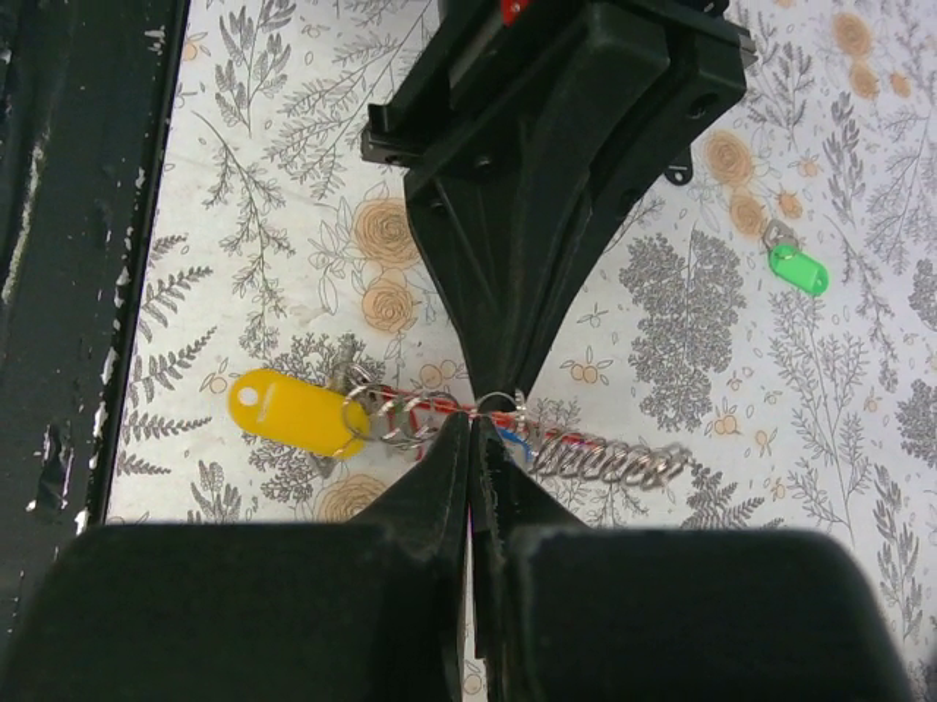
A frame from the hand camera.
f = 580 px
Is the sign of range_to(the green key near (788, 262)) minus range_to(the yellow tag near (287, 410)) negative or positive?
A: positive
B: negative
Answer: A
Copying the photo's arrangement of the yellow tag near (287, 410) and the green key near (788, 262) onto a shelf, which side would the yellow tag near (287, 410) occupy, left or right?
A: right
B: left
Answer: B
A point one quarter of the way from the yellow tag near (287, 410) toward the green key near (788, 262) lies on which side of the yellow tag near (287, 410), left or right?
A: left
B: right
Answer: B
If a point cloud filter discards everything beyond a cutoff distance, which of the yellow tag near (287, 410) or the green key near (788, 262) could survive while the other is cut?
A: the yellow tag
B: the green key
Answer: A
